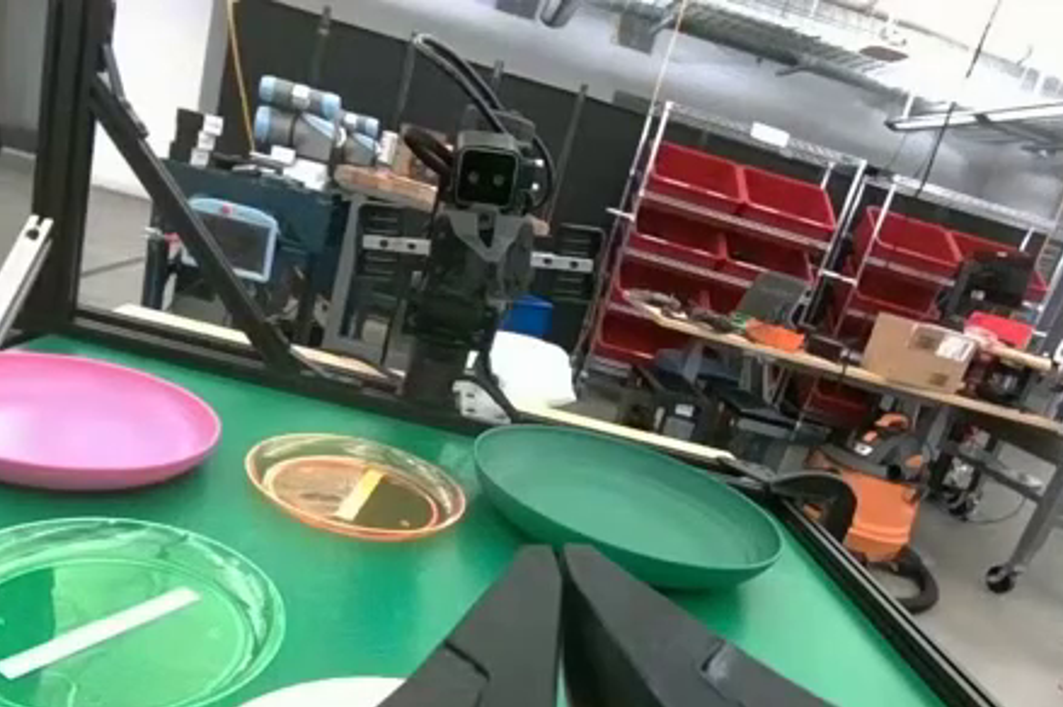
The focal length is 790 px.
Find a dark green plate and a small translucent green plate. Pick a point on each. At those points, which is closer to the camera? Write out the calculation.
Dark green plate: pixel (579, 485), depth ≈ 68.3 cm
Small translucent green plate: pixel (95, 621), depth ≈ 35.5 cm
Compare the depths: 35.5 < 68.3
Closer: small translucent green plate
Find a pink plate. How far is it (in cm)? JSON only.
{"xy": [52, 422], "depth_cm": 52.0}
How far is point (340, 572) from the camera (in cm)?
45.0
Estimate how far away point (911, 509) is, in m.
2.929
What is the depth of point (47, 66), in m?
0.625
